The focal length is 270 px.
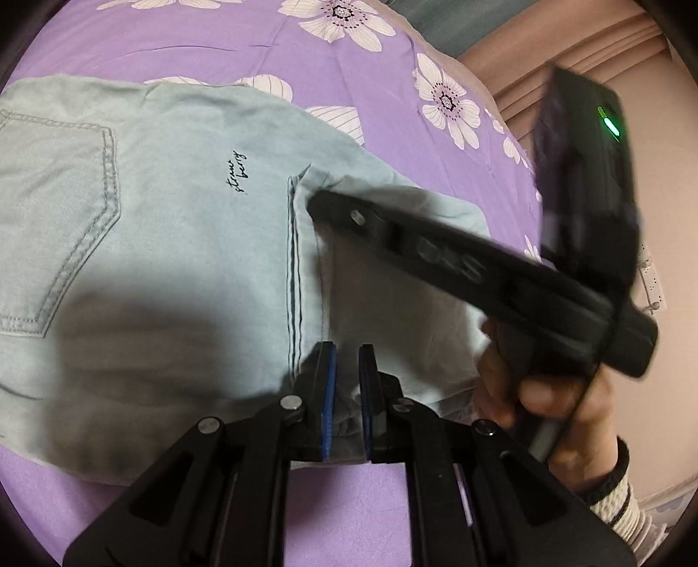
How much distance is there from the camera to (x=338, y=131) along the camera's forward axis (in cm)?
16.6

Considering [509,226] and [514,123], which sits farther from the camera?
[514,123]

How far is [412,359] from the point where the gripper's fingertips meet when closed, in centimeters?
3.6

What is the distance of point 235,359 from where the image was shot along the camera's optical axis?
94 mm

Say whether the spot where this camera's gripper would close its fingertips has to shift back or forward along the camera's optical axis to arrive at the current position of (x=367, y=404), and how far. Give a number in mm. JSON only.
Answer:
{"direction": "back", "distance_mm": 49}

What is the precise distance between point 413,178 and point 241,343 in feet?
0.717

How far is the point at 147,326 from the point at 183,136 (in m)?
0.099

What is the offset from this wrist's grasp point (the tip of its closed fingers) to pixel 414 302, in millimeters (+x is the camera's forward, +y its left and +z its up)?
(15, -36, 25)

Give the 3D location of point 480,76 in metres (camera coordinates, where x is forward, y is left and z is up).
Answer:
(0.956, -0.675, 1.094)

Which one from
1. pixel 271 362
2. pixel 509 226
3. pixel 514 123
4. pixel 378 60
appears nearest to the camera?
pixel 271 362

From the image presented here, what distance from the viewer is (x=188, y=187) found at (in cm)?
9.9

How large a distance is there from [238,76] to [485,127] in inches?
23.60

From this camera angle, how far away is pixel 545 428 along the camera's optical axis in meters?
0.088

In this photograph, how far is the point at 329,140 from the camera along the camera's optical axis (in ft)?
0.527

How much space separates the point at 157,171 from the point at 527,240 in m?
0.647

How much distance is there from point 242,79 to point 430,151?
24.8 cm

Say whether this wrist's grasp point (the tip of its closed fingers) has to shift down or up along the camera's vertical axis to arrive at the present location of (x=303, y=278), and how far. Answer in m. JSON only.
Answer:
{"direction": "up", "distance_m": 0.038}

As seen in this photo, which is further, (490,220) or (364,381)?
(490,220)

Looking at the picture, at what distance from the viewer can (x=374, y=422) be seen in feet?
0.243

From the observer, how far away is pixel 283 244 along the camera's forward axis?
12.6 cm

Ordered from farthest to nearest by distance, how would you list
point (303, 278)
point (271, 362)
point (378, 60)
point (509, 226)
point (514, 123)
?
point (514, 123) → point (509, 226) → point (378, 60) → point (303, 278) → point (271, 362)

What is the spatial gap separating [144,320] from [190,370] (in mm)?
25

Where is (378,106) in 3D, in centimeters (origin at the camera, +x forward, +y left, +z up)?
(27.4, -3.4, 21.9)

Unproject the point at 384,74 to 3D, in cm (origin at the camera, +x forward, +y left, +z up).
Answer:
(33.3, -5.4, 34.4)

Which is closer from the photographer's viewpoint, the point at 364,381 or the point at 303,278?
the point at 364,381

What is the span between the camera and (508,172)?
0.557 m

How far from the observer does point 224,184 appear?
0.369ft
